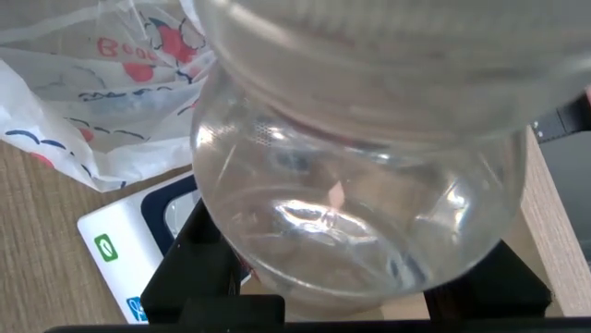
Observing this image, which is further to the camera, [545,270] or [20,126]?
[545,270]

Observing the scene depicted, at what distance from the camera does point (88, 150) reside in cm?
16.2

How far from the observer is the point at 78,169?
15.8cm

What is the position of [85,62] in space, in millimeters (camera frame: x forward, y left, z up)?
(238, 167, 83)

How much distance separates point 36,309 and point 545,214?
0.351 metres

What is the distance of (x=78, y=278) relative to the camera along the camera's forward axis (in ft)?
0.644

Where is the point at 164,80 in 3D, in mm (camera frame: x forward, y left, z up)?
(295, 128, 85)

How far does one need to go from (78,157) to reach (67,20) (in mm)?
148

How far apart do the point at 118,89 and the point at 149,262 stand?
0.510ft

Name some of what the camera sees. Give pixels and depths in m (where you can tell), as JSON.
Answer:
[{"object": "jar", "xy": [360, 185]}, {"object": "scanner", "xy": [138, 240], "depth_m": 0.175}, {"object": "shopping bag", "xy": [102, 83], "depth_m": 0.242}]

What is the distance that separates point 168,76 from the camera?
0.981 ft

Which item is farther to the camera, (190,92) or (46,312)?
(190,92)

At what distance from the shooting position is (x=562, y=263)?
225 mm

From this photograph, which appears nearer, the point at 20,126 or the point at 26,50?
the point at 20,126

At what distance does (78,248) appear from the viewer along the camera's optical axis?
201 mm

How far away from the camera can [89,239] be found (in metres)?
0.195

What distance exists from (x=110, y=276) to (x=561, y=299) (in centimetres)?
33.0

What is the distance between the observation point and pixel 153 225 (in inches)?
7.16
